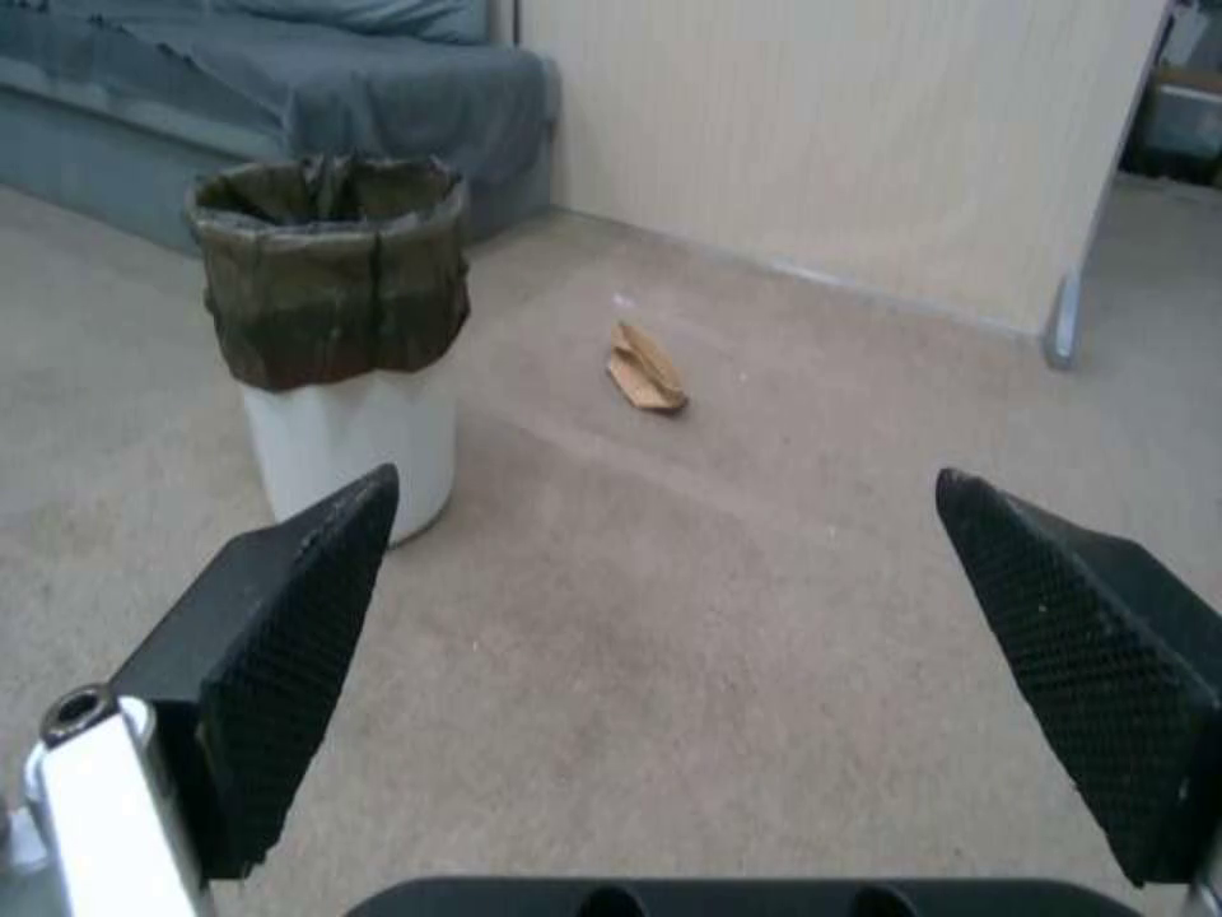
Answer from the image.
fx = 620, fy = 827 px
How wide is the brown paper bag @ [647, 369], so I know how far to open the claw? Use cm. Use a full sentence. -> The physical width of the brown paper bag @ [647, 369] comes out to 8.8 cm.
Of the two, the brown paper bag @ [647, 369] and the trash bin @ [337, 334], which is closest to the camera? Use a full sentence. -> Of the brown paper bag @ [647, 369] and the trash bin @ [337, 334], the shallower in depth is the trash bin.
